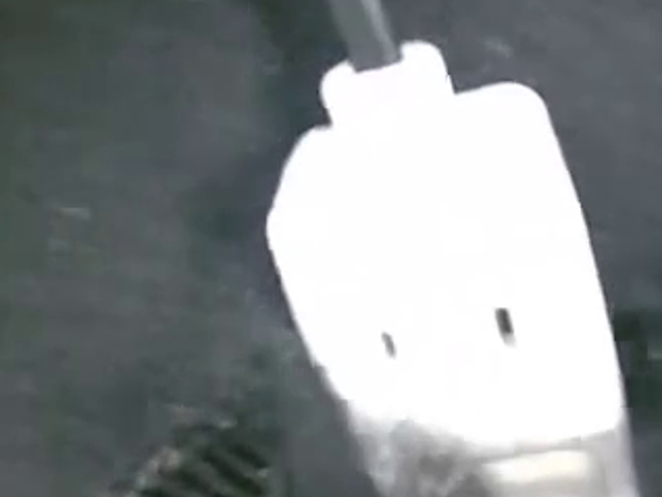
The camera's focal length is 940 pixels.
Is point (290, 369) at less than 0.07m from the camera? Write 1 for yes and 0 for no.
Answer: 0
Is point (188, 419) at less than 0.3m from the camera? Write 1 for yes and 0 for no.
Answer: 1
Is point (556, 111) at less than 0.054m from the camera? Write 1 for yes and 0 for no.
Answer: 0
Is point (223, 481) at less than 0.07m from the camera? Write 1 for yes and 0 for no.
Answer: 0
